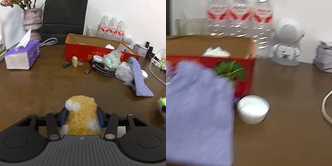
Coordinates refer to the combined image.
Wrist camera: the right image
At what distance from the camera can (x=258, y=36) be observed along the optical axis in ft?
2.166

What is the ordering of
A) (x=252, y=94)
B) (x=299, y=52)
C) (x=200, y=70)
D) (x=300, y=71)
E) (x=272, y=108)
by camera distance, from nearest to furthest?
(x=200, y=70) < (x=272, y=108) < (x=252, y=94) < (x=300, y=71) < (x=299, y=52)

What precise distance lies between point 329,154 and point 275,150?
71 mm

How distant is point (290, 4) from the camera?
676 millimetres

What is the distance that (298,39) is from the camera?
64.8cm

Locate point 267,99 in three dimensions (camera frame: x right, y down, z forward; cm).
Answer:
(3.2, 2.8, 40.8)

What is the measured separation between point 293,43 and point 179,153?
0.509m

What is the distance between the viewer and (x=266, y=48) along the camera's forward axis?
2.252 ft

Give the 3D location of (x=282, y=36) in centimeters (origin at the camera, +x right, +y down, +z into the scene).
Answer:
(9.5, -13.3, 64.4)

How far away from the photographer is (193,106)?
10.81 inches

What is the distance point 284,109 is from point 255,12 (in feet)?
1.158

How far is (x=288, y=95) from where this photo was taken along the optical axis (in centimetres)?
44.1

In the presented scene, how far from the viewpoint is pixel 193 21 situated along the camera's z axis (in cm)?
68.8

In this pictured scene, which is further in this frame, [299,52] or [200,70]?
[299,52]

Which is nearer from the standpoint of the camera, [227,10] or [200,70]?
[200,70]

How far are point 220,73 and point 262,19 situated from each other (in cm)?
31.8

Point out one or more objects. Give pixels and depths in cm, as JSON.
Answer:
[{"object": "purple cloth", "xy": [191, 118], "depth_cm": 26.4}, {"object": "white lid", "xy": [253, 108], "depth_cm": 32.1}]

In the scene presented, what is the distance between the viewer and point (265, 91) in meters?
0.446
